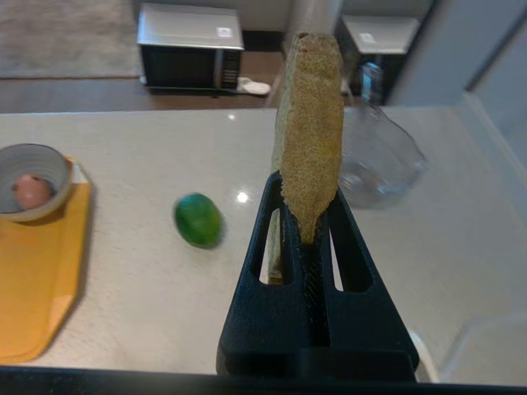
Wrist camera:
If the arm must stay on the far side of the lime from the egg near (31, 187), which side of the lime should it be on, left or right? right
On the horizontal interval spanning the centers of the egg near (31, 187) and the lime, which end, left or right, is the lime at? right
